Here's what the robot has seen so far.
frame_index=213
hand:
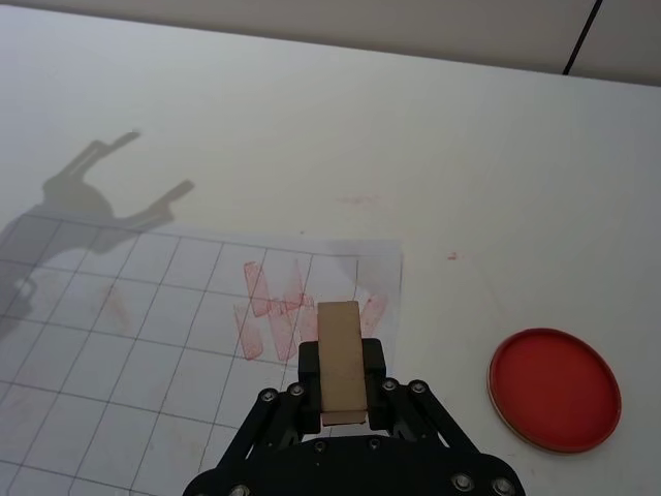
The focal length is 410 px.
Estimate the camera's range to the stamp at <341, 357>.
about 158 mm
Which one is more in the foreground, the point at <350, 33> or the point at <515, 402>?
the point at <515, 402>
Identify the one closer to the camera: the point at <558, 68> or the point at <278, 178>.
the point at <278, 178>
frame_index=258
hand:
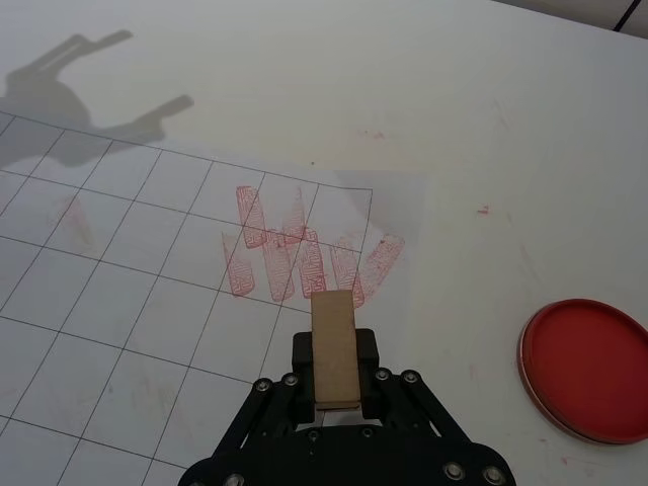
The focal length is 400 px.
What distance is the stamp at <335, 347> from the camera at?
about 161 mm
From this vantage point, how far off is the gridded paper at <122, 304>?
about 221 mm
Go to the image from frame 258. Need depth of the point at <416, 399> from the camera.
about 140 mm
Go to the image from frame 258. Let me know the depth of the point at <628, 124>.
about 272 mm
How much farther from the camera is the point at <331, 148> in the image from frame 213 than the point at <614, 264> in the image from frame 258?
91 mm
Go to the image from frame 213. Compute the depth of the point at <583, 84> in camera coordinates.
about 359 mm
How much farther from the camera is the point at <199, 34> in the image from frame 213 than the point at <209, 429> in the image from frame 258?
203 mm
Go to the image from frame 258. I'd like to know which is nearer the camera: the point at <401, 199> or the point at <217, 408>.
the point at <217, 408>
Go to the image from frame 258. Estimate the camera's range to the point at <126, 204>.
about 242 mm
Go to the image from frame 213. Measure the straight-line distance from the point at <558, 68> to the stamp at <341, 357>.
about 371 mm
